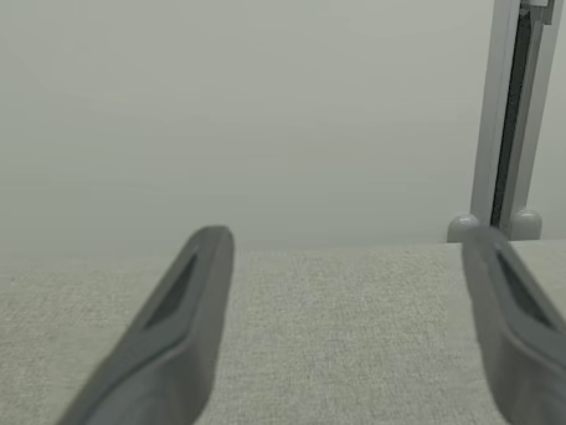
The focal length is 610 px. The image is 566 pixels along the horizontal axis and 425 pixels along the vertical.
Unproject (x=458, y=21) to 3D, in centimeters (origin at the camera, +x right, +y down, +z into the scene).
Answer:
(18.5, -20.2, 62.4)

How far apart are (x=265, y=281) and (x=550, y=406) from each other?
1.031 ft

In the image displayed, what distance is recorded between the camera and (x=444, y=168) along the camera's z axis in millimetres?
695

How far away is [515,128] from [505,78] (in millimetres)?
72

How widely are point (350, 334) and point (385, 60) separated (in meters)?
0.399

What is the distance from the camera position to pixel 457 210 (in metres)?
0.719

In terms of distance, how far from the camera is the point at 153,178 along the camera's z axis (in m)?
0.686

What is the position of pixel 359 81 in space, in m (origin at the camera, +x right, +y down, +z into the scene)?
(0.082, -0.140, 0.648)

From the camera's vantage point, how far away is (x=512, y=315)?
3.19 inches

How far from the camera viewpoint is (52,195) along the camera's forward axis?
2.261ft

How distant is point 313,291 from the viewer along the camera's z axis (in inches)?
14.45

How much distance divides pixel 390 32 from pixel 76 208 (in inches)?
15.26

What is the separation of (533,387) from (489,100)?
0.643m

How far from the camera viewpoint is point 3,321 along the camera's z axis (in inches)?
13.97

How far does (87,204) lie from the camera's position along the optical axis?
69.6 cm

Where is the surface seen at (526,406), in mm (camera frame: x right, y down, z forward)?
(31, 25, 75)

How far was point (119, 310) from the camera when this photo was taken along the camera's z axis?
1.172 feet
